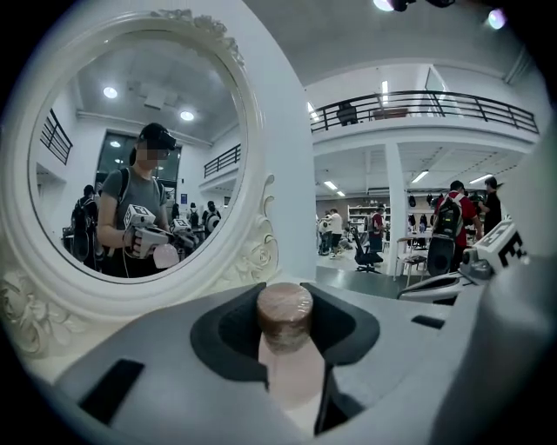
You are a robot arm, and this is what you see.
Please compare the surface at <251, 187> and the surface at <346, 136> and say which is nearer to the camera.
the surface at <251, 187>
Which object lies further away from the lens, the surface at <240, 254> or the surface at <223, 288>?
the surface at <240, 254>
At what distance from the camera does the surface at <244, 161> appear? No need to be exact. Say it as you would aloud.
thirty-two centimetres
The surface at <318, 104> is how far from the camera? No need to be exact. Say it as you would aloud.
two hundred sixty-nine centimetres
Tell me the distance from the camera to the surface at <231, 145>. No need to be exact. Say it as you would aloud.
three hundred eighty-five centimetres
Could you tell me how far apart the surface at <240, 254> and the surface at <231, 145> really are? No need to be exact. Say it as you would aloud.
four hundred sixty-four centimetres
